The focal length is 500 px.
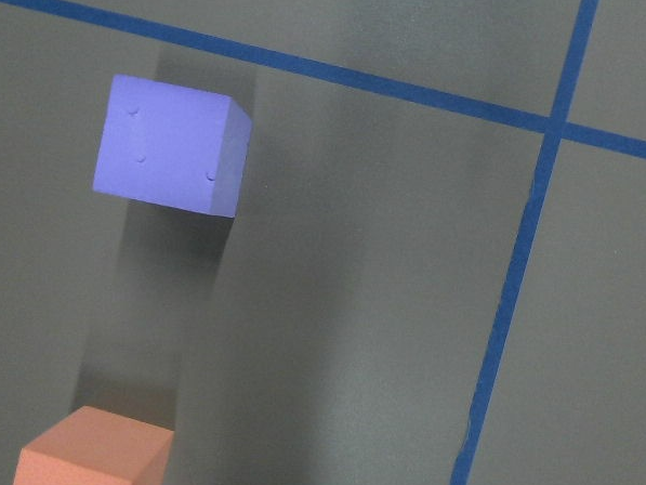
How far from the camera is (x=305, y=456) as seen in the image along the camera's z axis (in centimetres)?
31.4

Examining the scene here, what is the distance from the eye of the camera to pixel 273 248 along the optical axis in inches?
12.19

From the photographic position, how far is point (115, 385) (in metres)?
0.32

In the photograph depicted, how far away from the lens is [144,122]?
0.25 m

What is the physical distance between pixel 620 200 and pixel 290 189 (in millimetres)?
199

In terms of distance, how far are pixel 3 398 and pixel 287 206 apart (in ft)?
0.72

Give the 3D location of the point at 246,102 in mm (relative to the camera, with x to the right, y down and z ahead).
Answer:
(-47, -87, 307)

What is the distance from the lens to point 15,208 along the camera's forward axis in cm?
31.4

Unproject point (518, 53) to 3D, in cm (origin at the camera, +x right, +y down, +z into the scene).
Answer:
(11.8, -11.4, 30.0)

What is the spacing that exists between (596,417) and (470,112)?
202 mm

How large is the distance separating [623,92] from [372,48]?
15.3 centimetres

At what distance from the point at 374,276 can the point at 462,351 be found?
7.1 cm

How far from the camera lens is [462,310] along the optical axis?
30.7 cm

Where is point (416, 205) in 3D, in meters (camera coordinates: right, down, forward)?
(0.057, -0.023, 0.306)

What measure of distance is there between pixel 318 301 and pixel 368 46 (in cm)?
15.9

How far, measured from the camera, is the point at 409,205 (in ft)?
1.00

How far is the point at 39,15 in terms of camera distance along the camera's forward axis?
309mm

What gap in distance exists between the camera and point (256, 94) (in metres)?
0.31
